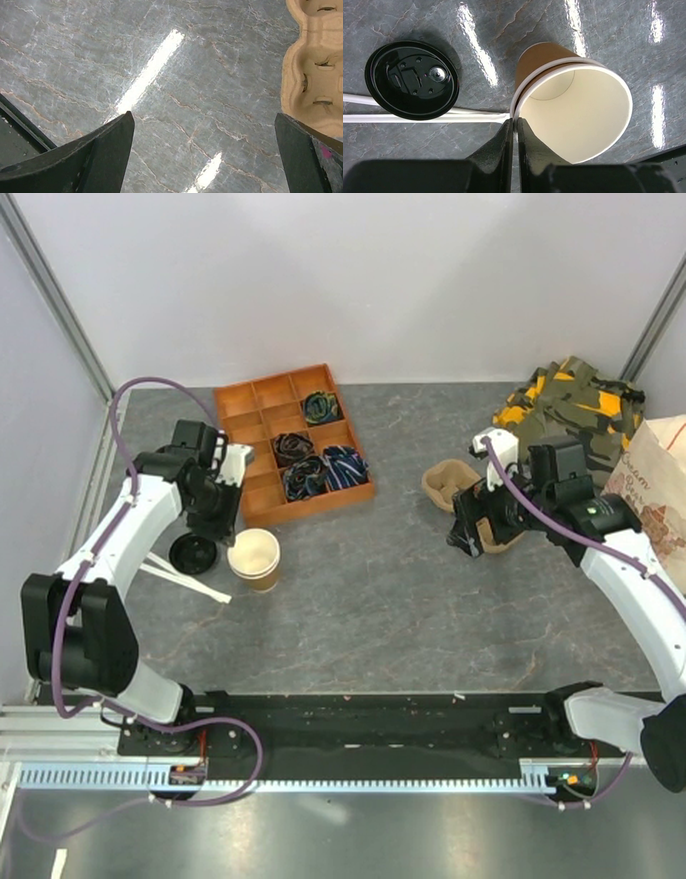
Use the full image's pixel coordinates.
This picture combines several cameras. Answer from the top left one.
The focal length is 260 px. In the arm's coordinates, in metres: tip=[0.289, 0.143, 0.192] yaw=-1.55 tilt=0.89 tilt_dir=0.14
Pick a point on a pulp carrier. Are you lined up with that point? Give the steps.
Pulp carrier: at (338, 32)
Where the gripper would land if lowered straight down: (225, 104)
Gap right in the image ≈ 0.119 m
Gap up in the image ≈ 0.076 m
Image right, in the arm's axes = (cos(yaw), sin(yaw)) = (cos(-1.55), sin(-1.55)) = (0.021, -1.000)
Image up, in the arm's axes = (-sin(yaw), cos(yaw)) = (1.000, 0.021)
Move = gap right * image right + gap up * image up = 0.119 * (0.021, -1.000) + 0.076 * (1.000, 0.021) = (0.078, -0.117) m
Goal = tip + move = (0.289, 0.143) + (0.078, -0.117) = (0.367, 0.026) m
Length of the move = sqrt(0.078^2 + (-0.117)^2) = 0.141 m
Lined up (within 0.02 m)? 0.141 >= 0.02, so no
